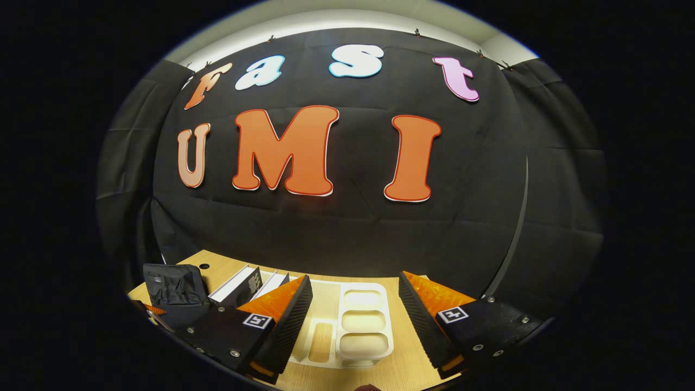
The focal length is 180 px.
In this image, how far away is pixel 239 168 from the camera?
1.611ft

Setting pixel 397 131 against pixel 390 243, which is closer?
pixel 397 131

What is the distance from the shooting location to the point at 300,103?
0.46m

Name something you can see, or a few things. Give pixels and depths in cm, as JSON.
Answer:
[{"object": "white bookshelf", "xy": [361, 326], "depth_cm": 23.0}]

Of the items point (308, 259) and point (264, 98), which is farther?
point (308, 259)

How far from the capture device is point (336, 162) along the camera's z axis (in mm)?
498

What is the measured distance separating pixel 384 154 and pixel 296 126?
0.28 meters

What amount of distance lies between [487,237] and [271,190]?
89.5cm

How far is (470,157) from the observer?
0.50 m

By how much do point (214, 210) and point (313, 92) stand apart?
0.62m

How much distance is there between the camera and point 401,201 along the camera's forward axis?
21.22 inches

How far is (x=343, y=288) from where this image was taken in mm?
327

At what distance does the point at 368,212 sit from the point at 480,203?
455 millimetres

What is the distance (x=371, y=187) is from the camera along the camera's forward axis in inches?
20.59

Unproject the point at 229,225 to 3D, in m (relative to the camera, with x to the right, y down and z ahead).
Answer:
(-0.469, 0.115, 0.568)

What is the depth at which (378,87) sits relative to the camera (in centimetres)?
44.8

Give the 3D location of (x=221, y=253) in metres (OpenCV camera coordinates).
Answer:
(-0.588, 0.283, 0.614)
